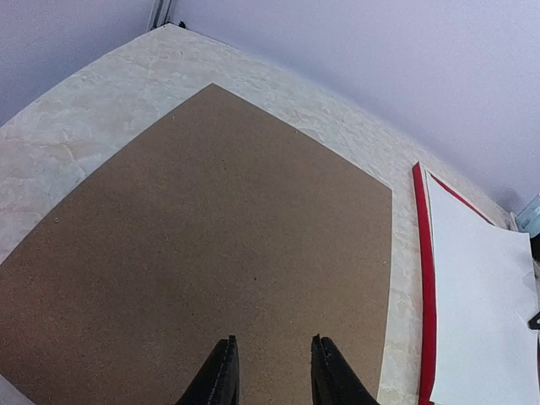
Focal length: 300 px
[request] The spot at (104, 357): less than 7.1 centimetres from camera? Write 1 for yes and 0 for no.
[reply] 0
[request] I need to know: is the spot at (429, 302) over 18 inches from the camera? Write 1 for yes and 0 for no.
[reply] 0
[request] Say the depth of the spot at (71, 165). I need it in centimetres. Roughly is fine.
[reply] I'd say 23 centimetres.
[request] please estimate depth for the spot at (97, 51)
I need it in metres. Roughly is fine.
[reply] Depth: 0.39 metres.
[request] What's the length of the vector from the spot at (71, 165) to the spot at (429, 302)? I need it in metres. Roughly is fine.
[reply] Approximately 0.39 metres.
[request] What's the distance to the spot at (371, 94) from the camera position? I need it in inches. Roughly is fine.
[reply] 23 inches, roughly.
